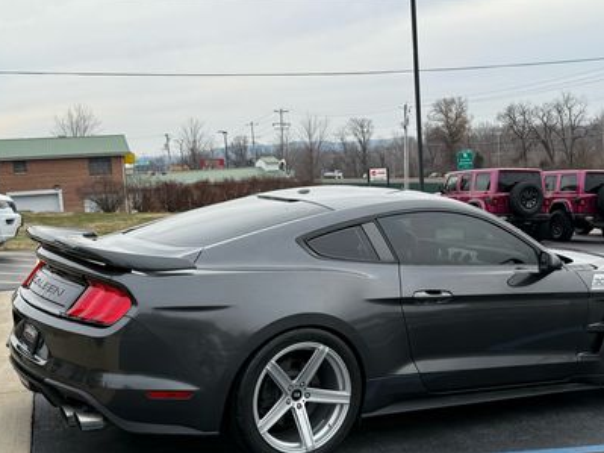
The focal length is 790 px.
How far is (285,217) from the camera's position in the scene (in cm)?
453

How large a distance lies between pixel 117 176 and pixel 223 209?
58.1m

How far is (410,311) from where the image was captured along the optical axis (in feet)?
14.3

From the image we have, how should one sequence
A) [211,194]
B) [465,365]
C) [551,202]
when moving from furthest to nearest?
1. [211,194]
2. [551,202]
3. [465,365]

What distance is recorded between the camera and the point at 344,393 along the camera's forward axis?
4174mm

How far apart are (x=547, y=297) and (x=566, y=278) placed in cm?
24

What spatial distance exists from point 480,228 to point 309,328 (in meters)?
1.44

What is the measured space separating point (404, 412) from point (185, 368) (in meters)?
1.69

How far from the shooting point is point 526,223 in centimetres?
2128

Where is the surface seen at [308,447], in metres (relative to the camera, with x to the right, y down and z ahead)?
(0.03, 1.16, 4.10)

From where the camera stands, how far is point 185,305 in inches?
150

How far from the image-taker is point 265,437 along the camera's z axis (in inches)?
157

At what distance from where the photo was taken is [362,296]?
4.23 m

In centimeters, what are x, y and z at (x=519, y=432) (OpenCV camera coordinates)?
(132, 125, 467)

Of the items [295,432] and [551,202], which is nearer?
[295,432]

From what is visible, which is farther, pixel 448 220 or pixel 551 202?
pixel 551 202

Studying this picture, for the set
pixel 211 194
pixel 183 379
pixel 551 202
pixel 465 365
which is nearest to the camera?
pixel 183 379

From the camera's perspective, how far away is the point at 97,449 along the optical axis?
437cm

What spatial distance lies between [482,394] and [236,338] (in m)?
1.67

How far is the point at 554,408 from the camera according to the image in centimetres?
516

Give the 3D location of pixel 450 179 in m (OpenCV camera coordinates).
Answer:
(4.30, -1.36, 22.74)

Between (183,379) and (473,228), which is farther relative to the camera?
(473,228)

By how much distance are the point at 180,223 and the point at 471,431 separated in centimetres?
217
